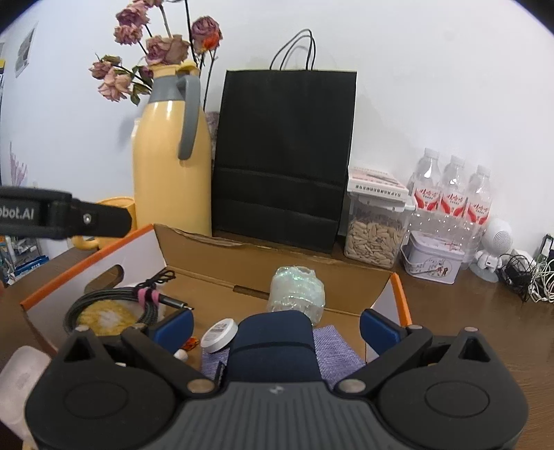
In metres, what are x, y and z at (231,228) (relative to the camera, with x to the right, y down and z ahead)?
(-0.092, -0.043, 0.513)

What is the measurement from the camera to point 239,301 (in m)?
0.314

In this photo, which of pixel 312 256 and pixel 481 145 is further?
pixel 481 145

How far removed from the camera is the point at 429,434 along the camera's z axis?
3.5 centimetres

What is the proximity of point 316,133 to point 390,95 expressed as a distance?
205 mm

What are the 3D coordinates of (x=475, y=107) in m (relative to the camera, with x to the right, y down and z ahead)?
(0.416, -0.300, 0.357)

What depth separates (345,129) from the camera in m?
0.372

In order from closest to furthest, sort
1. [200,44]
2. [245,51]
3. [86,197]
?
1. [200,44]
2. [245,51]
3. [86,197]

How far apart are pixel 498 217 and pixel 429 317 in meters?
0.332

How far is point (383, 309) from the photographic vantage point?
0.259 metres

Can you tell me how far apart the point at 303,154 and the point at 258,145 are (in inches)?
3.38

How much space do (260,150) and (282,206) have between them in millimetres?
112

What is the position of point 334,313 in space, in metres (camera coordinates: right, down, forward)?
(0.070, 0.079, 0.307)

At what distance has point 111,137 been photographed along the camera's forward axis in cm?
66.2

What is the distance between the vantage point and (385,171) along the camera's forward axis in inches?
19.23

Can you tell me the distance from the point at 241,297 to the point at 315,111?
1.035ft

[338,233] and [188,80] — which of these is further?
[338,233]

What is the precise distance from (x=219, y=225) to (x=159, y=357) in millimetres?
469

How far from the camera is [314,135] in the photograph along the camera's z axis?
39.8 centimetres

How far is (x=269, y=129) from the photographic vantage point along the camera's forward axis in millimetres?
423

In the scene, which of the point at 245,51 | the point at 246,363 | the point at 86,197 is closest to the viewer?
the point at 246,363

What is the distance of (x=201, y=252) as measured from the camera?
33.1 centimetres
